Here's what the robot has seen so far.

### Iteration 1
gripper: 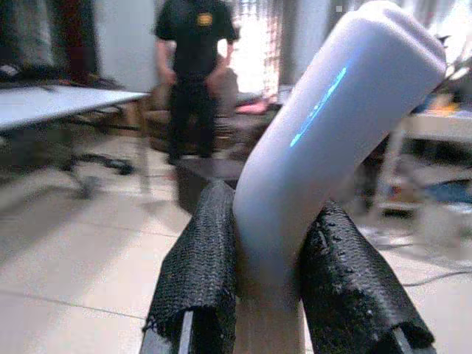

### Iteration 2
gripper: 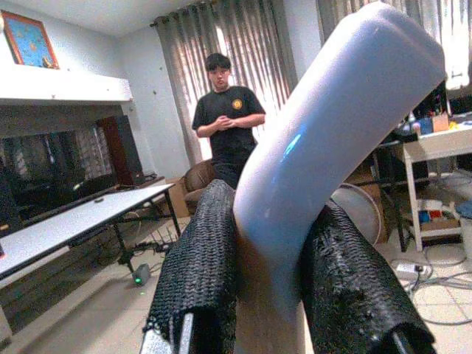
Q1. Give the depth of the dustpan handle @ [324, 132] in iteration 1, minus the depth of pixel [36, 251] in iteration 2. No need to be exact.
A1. -1.09 m.


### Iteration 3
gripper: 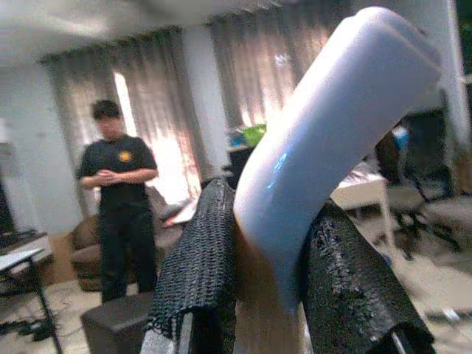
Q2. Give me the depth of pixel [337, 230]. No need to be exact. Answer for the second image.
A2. 0.07 m.

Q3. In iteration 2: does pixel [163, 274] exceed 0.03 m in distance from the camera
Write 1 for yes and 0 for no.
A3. 1

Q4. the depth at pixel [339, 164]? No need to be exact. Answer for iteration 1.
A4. 0.07 m.

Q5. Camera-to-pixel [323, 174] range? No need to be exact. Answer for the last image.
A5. 0.07 m.

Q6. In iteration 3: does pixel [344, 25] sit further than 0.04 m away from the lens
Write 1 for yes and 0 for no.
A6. 1

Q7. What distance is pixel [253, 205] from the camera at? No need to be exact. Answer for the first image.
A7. 0.07 m.

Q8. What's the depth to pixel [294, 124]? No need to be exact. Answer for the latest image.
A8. 0.07 m.

